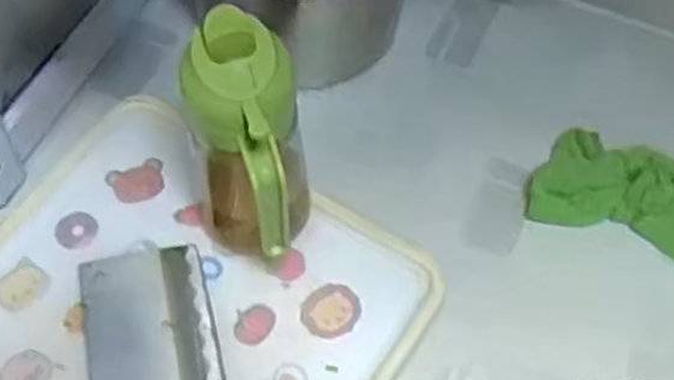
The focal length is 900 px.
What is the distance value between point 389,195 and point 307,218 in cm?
6.9

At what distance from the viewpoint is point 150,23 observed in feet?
2.413

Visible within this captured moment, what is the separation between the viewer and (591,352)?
0.609 metres

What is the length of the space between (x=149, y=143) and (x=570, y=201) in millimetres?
309

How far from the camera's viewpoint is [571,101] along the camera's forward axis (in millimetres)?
722

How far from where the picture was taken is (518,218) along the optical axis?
0.657m

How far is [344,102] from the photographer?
0.708 metres

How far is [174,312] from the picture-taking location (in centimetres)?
58.9

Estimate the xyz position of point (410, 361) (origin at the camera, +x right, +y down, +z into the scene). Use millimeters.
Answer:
(48, 112, 587)

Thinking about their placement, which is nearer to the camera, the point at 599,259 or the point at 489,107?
the point at 599,259

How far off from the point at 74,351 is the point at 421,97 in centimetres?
33.2

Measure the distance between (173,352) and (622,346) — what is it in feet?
0.985

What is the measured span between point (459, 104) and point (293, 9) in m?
0.152

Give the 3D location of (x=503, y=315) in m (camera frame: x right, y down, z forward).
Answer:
(0.113, 0.085, 0.613)

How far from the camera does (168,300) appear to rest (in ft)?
1.951

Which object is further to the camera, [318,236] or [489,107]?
[489,107]

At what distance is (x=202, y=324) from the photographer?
583 millimetres

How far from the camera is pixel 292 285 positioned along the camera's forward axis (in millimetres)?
608

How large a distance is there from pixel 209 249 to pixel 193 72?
17.7cm

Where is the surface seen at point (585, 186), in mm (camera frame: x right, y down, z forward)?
(176, -2, 648)

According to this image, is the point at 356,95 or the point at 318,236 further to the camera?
the point at 356,95
